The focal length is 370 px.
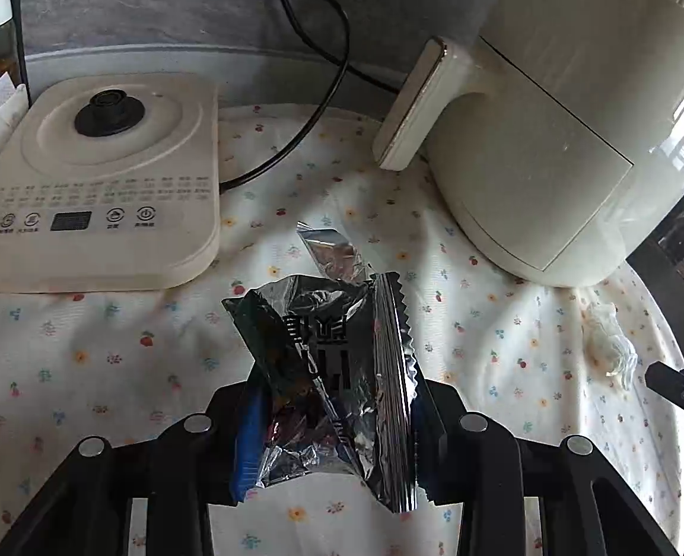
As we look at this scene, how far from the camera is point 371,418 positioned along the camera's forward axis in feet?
0.291

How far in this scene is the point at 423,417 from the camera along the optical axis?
3.32 inches

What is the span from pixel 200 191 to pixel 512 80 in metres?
0.214

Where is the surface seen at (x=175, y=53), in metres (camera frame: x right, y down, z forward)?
(-0.153, -0.206, 0.265)

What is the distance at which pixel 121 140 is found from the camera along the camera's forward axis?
201 millimetres

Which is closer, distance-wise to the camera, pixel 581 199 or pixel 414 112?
pixel 581 199

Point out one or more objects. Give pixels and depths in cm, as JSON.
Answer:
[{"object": "floral cloth", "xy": [37, 358], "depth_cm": 12.9}, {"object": "air fryer", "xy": [571, 133], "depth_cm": 17.8}]

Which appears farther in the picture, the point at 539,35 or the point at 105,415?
the point at 539,35

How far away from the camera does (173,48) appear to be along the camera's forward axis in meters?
0.262

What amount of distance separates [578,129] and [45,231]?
12.21 inches

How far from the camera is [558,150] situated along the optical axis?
19.0 cm

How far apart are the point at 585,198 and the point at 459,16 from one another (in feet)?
0.820

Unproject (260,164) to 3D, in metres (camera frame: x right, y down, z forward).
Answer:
(-0.060, -0.084, 0.256)

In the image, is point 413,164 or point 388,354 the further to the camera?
point 413,164

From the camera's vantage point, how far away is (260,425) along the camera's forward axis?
8.7 centimetres

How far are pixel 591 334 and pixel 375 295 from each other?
251 millimetres

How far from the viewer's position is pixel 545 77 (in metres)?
0.179

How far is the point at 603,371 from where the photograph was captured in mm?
243
